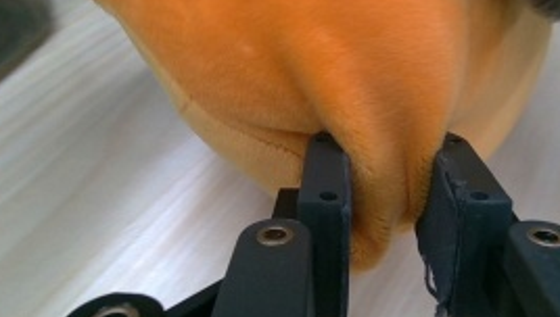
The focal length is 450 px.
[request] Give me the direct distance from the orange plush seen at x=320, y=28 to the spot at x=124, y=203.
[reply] 115 millimetres
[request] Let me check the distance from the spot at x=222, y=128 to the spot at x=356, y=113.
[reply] 40 millimetres
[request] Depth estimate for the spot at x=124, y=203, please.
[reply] 169 millimetres
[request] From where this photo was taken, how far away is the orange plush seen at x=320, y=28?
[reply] 79 millimetres
